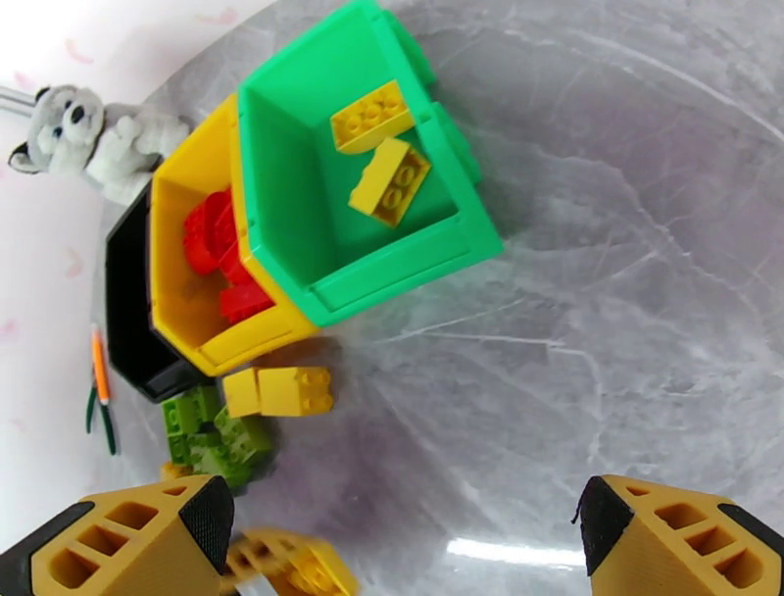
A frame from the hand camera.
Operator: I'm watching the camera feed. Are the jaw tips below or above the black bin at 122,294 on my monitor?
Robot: below
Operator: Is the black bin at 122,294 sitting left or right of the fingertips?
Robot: left
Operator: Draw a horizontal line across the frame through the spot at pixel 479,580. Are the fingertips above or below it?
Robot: above
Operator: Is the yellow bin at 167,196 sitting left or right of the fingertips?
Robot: left
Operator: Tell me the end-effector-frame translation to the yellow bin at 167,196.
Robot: left by 0.203 m; up by 0.025 m; forward by 0.252 m
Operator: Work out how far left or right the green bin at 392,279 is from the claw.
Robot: left by 0.007 m
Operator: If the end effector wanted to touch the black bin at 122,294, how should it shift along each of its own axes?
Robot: left by 0.290 m; down by 0.071 m; forward by 0.259 m
